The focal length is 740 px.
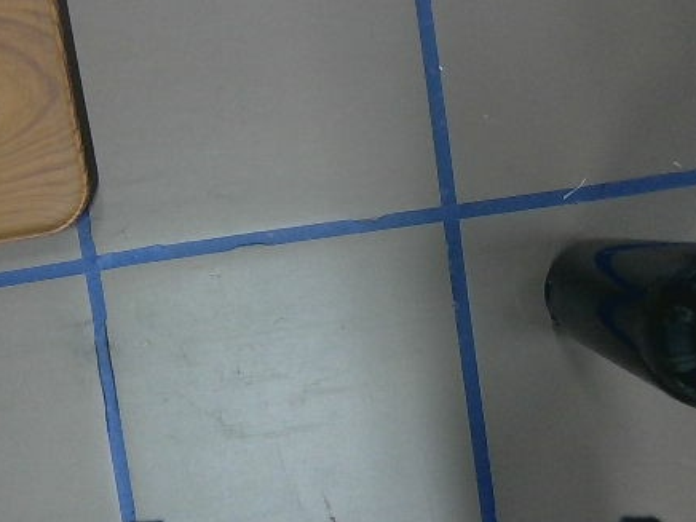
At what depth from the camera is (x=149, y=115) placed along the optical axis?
1.587ft

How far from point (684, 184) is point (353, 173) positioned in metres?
0.209

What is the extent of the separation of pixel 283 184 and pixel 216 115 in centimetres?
6.3

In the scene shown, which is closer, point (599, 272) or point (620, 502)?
point (599, 272)

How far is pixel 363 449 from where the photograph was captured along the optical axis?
49.0cm

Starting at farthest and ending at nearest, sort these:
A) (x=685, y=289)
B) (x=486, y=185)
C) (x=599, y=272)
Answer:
(x=486, y=185) → (x=599, y=272) → (x=685, y=289)

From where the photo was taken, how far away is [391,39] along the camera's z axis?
0.475 m

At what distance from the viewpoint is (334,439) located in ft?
1.608

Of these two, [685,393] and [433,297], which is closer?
[685,393]

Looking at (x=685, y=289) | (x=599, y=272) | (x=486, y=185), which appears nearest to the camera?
(x=685, y=289)

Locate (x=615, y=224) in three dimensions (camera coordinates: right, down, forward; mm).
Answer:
(170, -23, 475)

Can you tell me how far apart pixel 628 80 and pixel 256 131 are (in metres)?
0.238

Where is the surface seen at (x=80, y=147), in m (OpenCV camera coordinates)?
(-0.174, -0.074, 0.478)

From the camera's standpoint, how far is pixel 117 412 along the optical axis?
49.5cm

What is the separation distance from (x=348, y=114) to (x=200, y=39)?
109 mm

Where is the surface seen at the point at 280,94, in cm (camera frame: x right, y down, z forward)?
(-4.4, -10.8, 47.9)

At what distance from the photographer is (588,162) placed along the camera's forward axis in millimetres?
474

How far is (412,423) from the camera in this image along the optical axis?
1.599 ft

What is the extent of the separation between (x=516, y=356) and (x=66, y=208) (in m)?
0.311

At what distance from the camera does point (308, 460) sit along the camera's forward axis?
0.491 meters

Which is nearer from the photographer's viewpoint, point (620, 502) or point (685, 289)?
point (685, 289)

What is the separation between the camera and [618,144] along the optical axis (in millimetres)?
472

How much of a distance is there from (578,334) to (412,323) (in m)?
0.107
